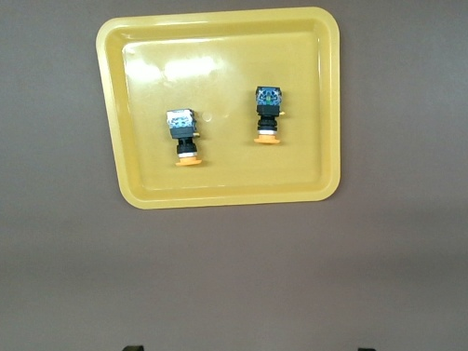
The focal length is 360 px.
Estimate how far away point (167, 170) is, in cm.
56.6
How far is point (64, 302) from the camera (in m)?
0.626
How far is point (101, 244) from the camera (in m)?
0.598
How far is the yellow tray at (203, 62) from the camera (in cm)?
52.1
